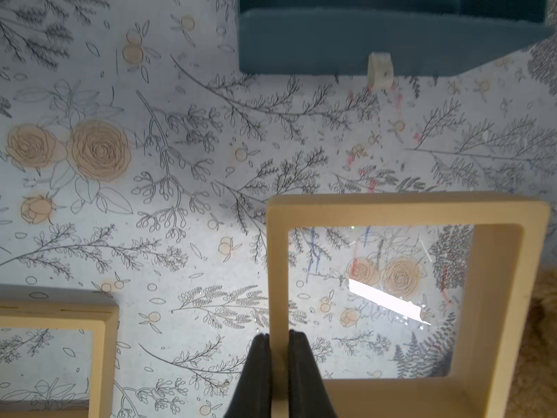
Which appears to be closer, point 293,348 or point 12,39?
point 293,348

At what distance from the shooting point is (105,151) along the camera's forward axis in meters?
0.16

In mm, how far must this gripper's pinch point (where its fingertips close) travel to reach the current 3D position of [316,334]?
132

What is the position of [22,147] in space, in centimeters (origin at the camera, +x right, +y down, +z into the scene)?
(-17.3, -3.9, 15.5)

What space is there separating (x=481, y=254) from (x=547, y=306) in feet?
0.53

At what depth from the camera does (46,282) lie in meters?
0.17

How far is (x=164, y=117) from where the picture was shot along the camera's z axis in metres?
0.17

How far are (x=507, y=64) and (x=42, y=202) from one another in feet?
1.29

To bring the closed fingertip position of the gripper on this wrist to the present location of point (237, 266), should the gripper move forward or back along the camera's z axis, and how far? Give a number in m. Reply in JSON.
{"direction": "forward", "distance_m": 0.095}

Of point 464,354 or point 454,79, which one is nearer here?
point 464,354

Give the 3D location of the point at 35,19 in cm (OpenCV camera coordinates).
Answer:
(-15.7, -11.4, 14.9)

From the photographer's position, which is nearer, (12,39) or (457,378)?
(457,378)

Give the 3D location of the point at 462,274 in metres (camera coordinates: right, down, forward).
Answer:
(0.180, 0.060, 0.231)

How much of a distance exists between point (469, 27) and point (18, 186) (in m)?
0.30

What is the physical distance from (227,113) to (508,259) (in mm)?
174

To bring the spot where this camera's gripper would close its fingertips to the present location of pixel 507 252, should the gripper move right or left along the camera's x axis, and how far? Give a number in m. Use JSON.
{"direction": "right", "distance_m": 0.085}

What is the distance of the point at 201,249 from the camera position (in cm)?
18.4

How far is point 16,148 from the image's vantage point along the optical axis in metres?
0.15

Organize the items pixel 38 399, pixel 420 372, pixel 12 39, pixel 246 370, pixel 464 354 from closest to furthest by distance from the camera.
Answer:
pixel 246 370
pixel 464 354
pixel 12 39
pixel 38 399
pixel 420 372

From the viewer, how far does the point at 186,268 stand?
0.601 ft

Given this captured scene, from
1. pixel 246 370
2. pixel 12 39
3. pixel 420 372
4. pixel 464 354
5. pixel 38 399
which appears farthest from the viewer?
pixel 420 372

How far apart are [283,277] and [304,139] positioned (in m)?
0.13

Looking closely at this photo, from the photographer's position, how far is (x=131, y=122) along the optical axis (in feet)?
0.54

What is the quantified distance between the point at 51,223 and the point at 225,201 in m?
0.12

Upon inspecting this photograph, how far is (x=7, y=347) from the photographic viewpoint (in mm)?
167

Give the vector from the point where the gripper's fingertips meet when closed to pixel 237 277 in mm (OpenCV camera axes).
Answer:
(-33, 2, 96)

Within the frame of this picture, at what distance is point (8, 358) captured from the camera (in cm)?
16.8
